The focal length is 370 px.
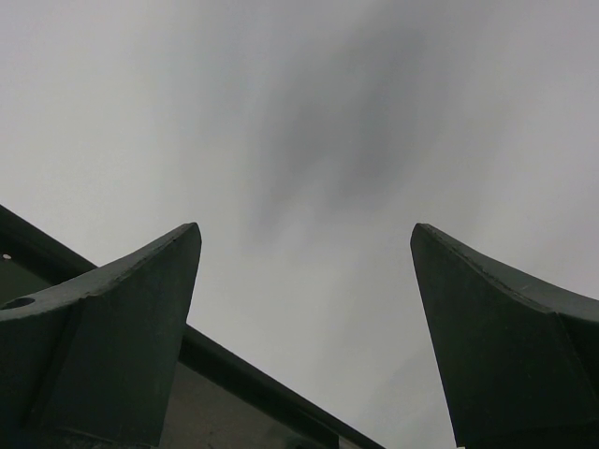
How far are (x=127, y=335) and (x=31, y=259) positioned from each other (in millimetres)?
249

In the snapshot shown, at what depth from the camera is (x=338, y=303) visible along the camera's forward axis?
0.911 ft

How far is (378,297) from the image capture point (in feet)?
0.901

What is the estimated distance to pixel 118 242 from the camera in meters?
0.279

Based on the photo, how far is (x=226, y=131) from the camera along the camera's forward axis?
25.6cm

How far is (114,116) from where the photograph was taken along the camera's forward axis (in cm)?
26.0

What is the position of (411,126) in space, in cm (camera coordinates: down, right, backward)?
(-6.1, 7.5, -24.8)

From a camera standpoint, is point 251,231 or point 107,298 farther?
point 251,231

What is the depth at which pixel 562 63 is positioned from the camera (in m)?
0.234

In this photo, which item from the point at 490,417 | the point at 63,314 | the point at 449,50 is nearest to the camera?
the point at 63,314

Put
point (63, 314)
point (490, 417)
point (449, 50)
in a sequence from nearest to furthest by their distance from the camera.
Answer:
1. point (63, 314)
2. point (490, 417)
3. point (449, 50)

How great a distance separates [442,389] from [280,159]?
218 mm

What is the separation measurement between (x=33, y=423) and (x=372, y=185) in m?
0.225

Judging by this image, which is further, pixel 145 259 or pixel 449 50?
pixel 449 50

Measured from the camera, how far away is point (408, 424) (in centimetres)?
29.6

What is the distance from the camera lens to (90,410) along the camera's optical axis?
77 millimetres

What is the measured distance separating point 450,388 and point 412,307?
16.5 centimetres

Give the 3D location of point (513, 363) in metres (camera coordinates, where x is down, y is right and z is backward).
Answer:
(0.032, 0.047, -0.080)

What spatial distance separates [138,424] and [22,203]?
24.9cm

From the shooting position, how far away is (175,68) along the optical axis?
25.0 centimetres

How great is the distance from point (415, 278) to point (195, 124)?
19.0 cm

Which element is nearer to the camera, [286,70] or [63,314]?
[63,314]

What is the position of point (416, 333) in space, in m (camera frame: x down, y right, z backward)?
(0.087, 0.089, -0.279)
